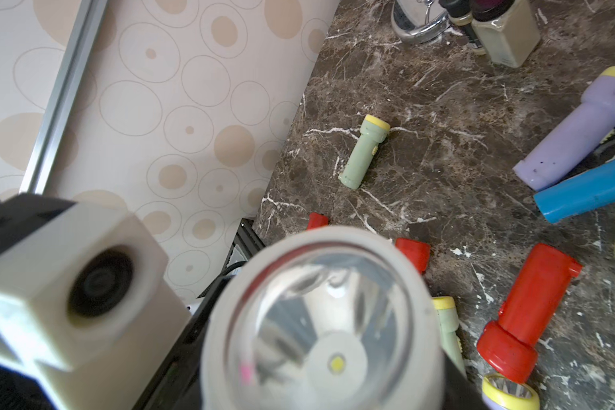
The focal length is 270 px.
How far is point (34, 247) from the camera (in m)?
0.067
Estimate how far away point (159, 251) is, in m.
0.098
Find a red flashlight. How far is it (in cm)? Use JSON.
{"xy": [510, 336], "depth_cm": 25.4}
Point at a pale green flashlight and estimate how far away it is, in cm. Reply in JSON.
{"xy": [375, 128], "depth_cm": 43.6}
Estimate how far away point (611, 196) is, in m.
0.234
